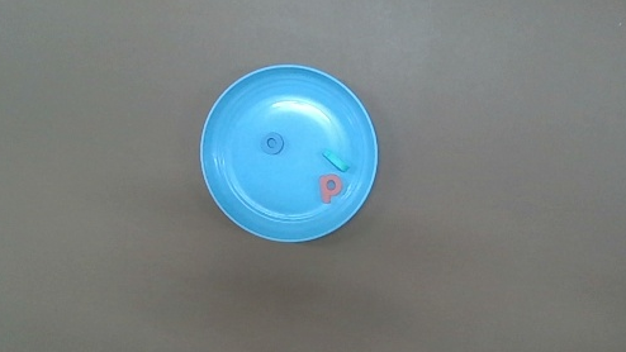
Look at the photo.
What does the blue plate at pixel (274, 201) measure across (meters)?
Best guess: 0.198 m.

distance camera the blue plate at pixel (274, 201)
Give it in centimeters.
Roughly 57.6 cm.

